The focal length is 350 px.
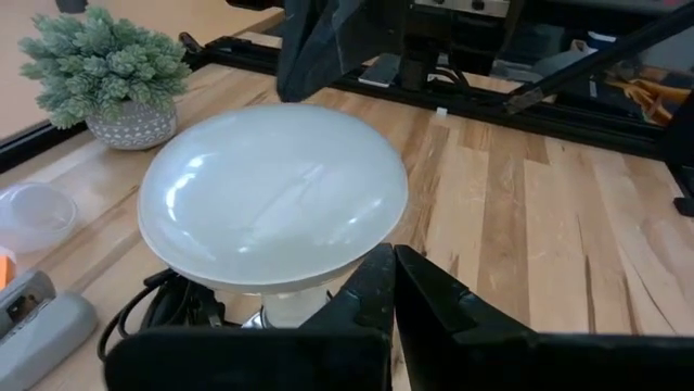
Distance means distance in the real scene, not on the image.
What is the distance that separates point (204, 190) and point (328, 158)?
43mm

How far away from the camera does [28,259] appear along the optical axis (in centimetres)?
29.1

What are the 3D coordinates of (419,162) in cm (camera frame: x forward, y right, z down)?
(43.5, 8.5, -4.5)

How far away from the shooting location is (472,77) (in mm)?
621

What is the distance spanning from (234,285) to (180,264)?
0.018m

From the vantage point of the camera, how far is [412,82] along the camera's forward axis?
0.535 metres

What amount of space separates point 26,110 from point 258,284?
571 millimetres

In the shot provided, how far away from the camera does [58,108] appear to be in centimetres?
34.2

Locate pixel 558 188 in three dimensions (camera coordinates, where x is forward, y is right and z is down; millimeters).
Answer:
(413, 247, -13)

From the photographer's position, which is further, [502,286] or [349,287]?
[502,286]

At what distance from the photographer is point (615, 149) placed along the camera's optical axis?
0.481 meters

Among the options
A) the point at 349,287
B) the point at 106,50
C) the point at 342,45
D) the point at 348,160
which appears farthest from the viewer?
the point at 106,50

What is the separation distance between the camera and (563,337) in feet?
0.113

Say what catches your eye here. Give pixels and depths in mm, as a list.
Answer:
- bulb (273, 196): 113 mm

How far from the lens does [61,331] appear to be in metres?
0.224

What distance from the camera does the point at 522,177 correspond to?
42.5cm

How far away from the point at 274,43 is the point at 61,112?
0.449 metres

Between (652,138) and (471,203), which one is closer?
(471,203)
